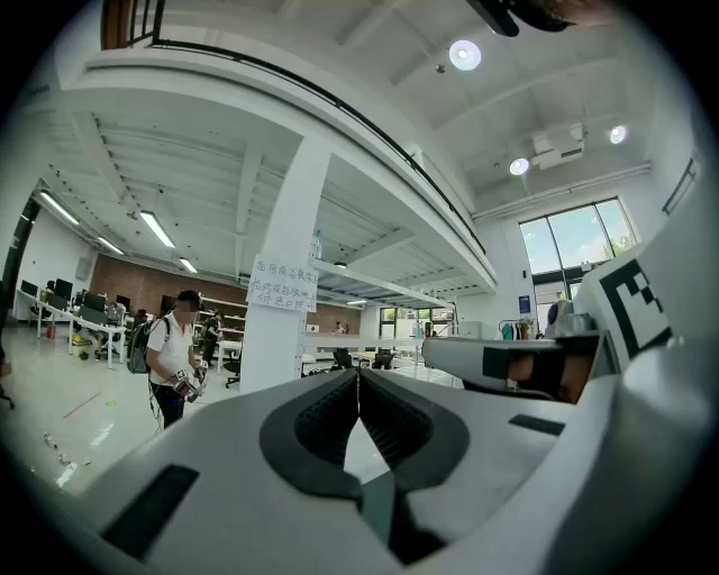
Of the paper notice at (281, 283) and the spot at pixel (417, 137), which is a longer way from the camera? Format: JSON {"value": "spot at pixel (417, 137)"}
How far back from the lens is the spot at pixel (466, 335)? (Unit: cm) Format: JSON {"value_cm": 424.4}
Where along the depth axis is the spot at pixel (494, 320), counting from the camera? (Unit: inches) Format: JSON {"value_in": 161.5}
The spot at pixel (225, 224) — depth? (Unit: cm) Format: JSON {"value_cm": 222.9}
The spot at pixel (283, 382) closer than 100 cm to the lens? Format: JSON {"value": true}
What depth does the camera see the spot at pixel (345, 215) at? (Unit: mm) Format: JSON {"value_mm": 2093}
